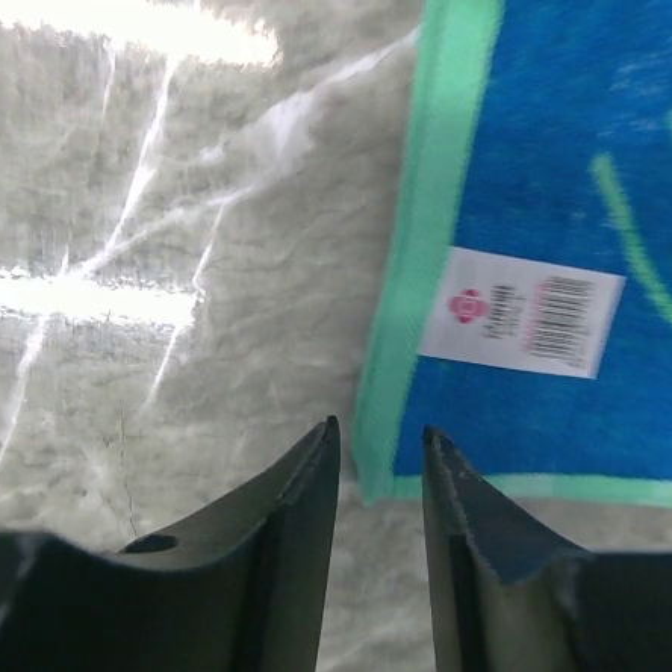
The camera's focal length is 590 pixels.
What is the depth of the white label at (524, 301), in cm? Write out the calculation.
Physical size ~ 3.0 cm
Opposite edges: (513, 367), (531, 260)
Apparent size = sqrt((531 - 513)**2 + (367 - 260)**2) = 109 px
Depth = focal length * physical size / apparent size = 590 * 3.0 / 109 = 16.2 cm
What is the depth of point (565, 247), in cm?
15.5
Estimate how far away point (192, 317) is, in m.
0.151
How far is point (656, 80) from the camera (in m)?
0.143
